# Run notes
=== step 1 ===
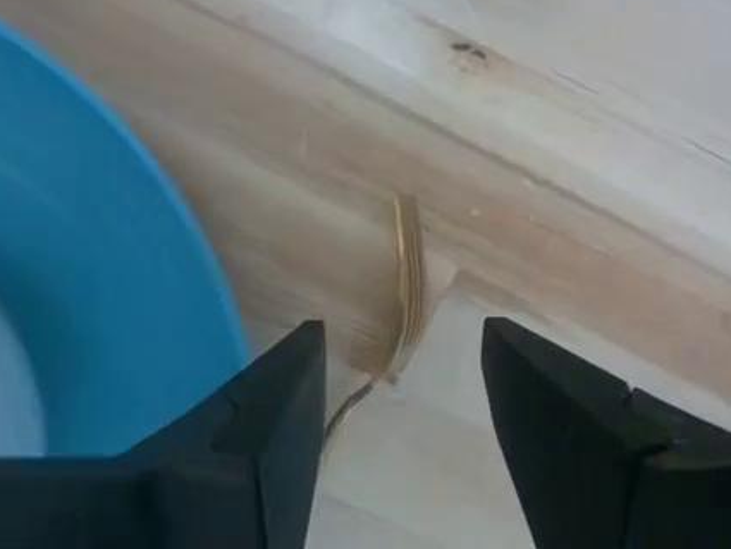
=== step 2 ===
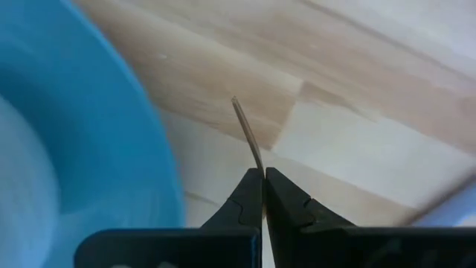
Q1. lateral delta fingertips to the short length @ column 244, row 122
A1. left: 0.3 inches

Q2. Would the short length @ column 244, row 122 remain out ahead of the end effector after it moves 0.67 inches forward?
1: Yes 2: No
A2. 1

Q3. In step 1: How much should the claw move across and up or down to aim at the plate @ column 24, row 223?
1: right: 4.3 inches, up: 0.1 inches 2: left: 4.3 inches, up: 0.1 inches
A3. 2

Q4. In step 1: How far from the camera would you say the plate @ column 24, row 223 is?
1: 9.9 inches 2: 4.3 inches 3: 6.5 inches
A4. 3

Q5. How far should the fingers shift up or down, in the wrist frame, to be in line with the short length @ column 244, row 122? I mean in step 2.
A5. up: 0.6 inches

